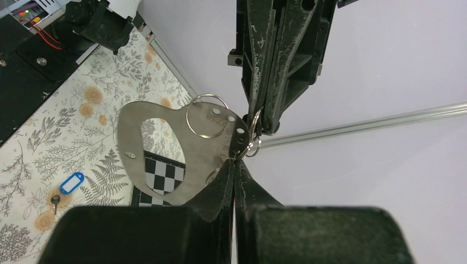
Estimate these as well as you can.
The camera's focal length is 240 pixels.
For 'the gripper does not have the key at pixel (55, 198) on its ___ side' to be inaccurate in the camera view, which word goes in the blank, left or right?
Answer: left
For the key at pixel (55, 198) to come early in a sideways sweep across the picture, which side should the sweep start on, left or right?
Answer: left
